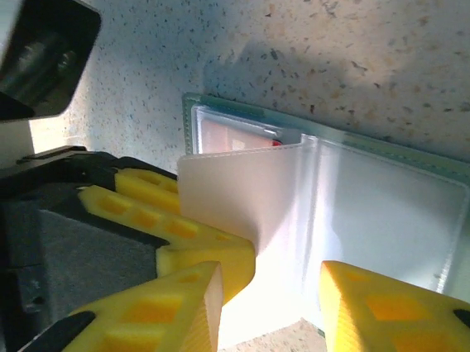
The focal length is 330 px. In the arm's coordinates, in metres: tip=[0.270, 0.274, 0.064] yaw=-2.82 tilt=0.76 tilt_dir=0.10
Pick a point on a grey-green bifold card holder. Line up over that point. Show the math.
Grey-green bifold card holder: at (317, 192)
Spot straight below the gripper: (352, 217)
Offset right in the image ≈ -0.016 m
Offset up in the image ≈ 0.006 m
Image right, in the arm's axes = (cos(yaw), sin(yaw)) = (cos(-2.82), sin(-2.82)) = (-0.949, -0.316)
Image up, in the arm's axes = (-sin(yaw), cos(yaw)) = (0.316, -0.949)
Move = offset right × image right + offset up × image up = -0.016 × (-0.949, -0.316) + 0.006 × (0.316, -0.949) = (0.017, -0.001) m
Goal = tip + move = (0.270, 0.274) + (0.017, -0.001) = (0.287, 0.273) m
Length of the move = √(0.017² + (-0.001)²) = 0.017 m
Already lined up (within 0.02 m)? 0.017 < 0.02, so yes
